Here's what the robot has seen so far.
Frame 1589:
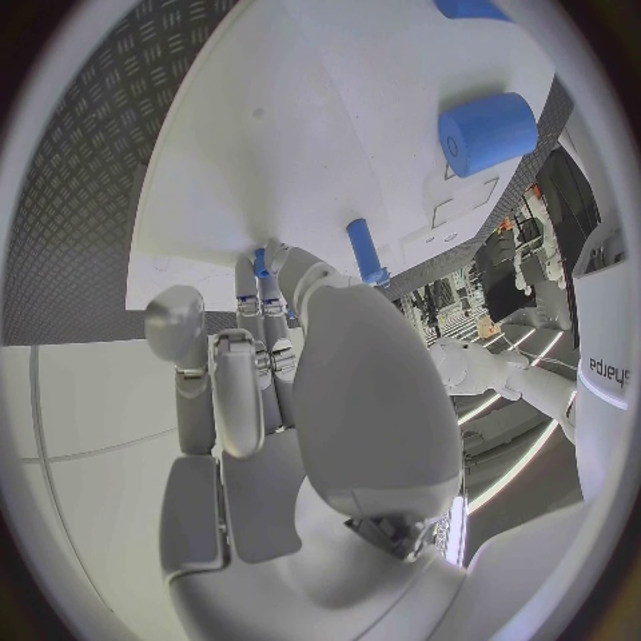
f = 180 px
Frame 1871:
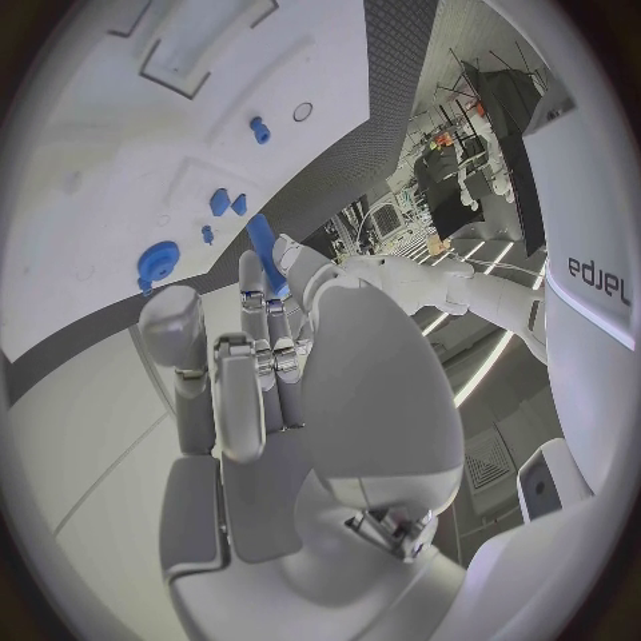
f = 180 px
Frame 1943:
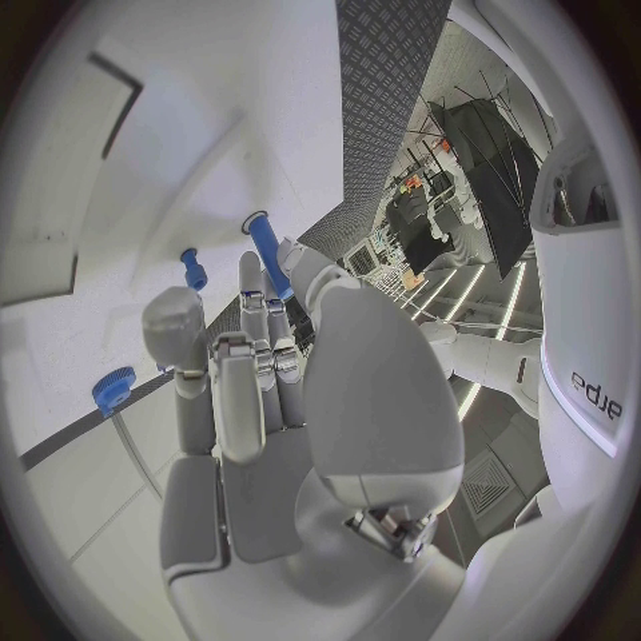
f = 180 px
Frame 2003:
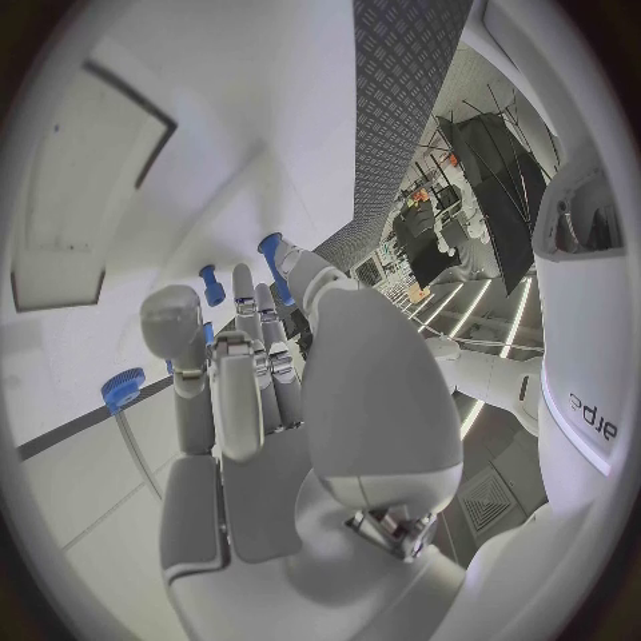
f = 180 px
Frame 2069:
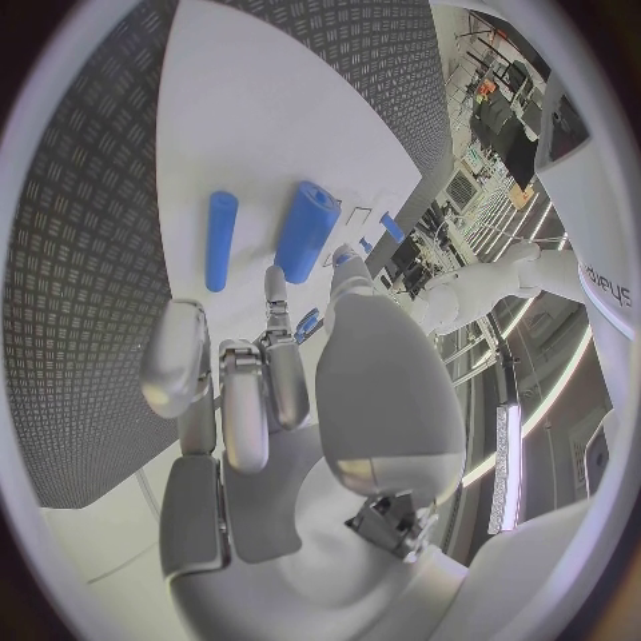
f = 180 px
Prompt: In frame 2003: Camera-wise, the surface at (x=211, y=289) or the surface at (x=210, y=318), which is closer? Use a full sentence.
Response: Looking at the surface at (x=211, y=289) and the surface at (x=210, y=318), the camera sits closer to the surface at (x=211, y=289).

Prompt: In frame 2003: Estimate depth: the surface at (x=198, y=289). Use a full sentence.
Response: The distance between the camera and the surface at (x=198, y=289) comes out to 121 millimetres.

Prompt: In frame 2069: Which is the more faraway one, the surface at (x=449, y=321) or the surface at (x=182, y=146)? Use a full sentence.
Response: Depth comparison of the surface at (x=449, y=321) and the surface at (x=182, y=146): the farther is the surface at (x=449, y=321).

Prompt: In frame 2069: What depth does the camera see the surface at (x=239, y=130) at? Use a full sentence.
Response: The surface at (x=239, y=130) sits 62 millimetres from the camera.

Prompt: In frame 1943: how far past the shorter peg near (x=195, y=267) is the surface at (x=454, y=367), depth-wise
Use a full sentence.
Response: The camera's distance to the surface at (x=454, y=367) is greater than its distance to the shorter peg near (x=195, y=267) by 254 millimetres.

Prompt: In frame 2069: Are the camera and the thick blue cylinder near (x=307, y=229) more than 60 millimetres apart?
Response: Yep.

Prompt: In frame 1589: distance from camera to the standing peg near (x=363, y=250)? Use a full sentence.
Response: Seen from the camera, the standing peg near (x=363, y=250) lies at a depth of 126 millimetres.

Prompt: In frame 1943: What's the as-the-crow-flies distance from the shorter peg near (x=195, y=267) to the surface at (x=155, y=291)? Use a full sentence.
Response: The distance from the shorter peg near (x=195, y=267) to the surface at (x=155, y=291) is 43 millimetres.

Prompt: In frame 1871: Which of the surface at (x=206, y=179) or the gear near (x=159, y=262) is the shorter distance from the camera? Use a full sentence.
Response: Of the gear near (x=159, y=262) and the surface at (x=206, y=179), the one nearer the lens is the surface at (x=206, y=179).

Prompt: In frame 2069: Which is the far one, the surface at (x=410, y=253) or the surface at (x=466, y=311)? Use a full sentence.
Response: Of the surface at (x=410, y=253) and the surface at (x=466, y=311), the one sitting further away is the surface at (x=410, y=253).

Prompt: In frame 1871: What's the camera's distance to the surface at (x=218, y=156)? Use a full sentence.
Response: The distance between the camera and the surface at (x=218, y=156) comes out to 132 millimetres.

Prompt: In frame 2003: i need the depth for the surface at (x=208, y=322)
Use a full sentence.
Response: The surface at (x=208, y=322) has a depth from the camera of 189 millimetres.

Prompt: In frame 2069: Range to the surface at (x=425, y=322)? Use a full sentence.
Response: The surface at (x=425, y=322) lies at roughly 371 millimetres from the camera.

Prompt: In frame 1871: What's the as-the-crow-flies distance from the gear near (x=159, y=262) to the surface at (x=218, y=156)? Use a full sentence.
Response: Going straight from the gear near (x=159, y=262) to the surface at (x=218, y=156) covers 135 millimetres.

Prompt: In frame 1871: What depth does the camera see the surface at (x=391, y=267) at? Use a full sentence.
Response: The surface at (x=391, y=267) sits 375 millimetres from the camera.

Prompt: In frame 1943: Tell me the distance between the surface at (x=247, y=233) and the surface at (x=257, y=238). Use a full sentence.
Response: The surface at (x=247, y=233) and the surface at (x=257, y=238) are 17 millimetres apart.

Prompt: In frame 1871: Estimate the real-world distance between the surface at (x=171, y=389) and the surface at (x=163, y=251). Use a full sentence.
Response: A straight line from the surface at (x=171, y=389) to the surface at (x=163, y=251) would be 965 millimetres long.

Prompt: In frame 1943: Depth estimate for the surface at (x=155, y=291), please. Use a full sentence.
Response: The distance between the camera and the surface at (x=155, y=291) comes out to 100 millimetres.

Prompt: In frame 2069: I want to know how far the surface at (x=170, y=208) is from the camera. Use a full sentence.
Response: The surface at (x=170, y=208) has a depth from the camera of 65 millimetres.

